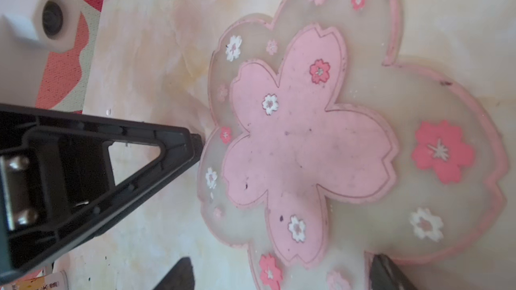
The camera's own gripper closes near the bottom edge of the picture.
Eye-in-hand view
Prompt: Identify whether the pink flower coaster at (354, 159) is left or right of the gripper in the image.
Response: right

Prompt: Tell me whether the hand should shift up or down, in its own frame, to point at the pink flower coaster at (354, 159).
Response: up

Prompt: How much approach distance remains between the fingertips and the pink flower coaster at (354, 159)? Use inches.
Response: approximately 1.0 inches

